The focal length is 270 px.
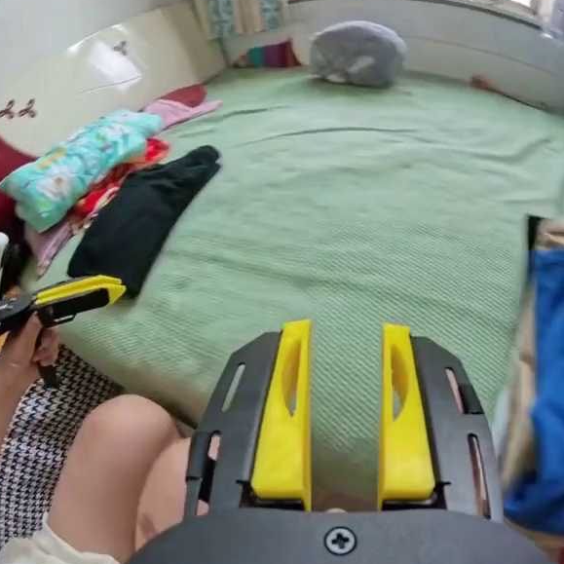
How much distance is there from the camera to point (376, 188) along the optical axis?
51.3cm

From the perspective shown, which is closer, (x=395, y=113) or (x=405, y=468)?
(x=405, y=468)

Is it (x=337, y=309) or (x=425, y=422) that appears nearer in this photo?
(x=425, y=422)

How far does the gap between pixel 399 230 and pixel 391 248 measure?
0.05 metres

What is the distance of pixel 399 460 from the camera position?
0.05 m

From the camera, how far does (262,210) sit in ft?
1.77

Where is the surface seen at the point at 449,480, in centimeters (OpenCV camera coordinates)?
(3.8, 4.6, 4.4)

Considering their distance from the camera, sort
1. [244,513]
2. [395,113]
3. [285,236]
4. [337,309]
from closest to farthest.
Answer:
[244,513]
[337,309]
[285,236]
[395,113]

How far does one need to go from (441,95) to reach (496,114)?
0.22 m

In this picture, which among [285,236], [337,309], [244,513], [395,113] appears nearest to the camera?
[244,513]

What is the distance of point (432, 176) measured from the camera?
495 mm

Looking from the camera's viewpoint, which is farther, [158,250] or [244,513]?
[158,250]

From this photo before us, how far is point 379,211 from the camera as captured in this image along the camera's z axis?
1.548ft

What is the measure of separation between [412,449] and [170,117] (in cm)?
147.0

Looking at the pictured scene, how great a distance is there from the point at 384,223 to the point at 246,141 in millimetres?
539

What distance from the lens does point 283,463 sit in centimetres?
5.9

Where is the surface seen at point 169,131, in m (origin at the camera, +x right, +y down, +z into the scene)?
(-0.518, -0.658, 1.102)

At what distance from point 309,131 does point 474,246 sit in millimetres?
569

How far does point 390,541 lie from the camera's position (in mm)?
33

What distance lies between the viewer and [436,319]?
29.4 centimetres

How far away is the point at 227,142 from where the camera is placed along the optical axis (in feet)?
2.69

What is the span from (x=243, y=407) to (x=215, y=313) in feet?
1.11

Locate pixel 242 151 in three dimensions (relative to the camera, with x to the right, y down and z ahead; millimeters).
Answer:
(-123, -361, 738)
